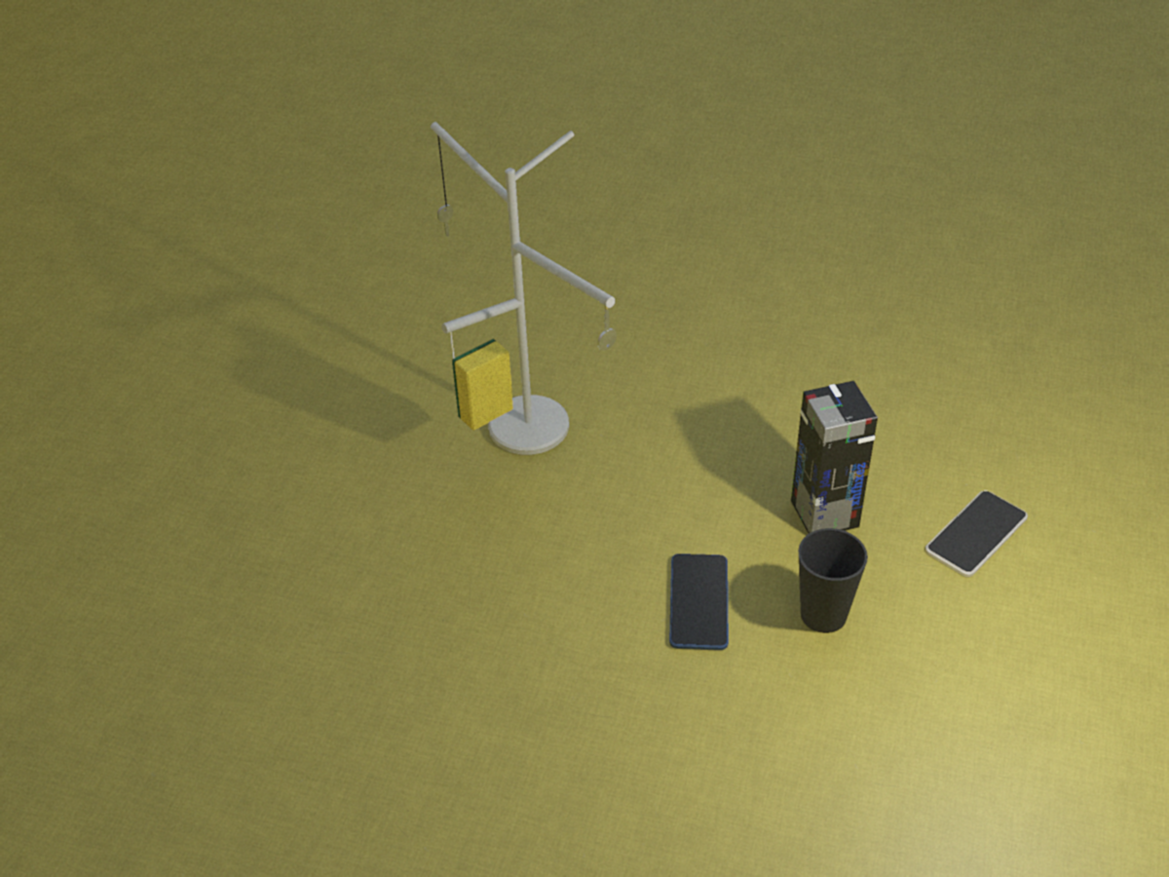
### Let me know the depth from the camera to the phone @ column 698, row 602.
approximately 170 cm

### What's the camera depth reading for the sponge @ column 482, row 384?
approximately 177 cm

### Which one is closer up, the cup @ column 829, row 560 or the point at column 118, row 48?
the cup @ column 829, row 560

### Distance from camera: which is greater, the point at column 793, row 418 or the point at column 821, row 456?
the point at column 793, row 418

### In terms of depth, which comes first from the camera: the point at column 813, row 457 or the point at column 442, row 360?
the point at column 813, row 457

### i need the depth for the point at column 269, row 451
approximately 192 cm

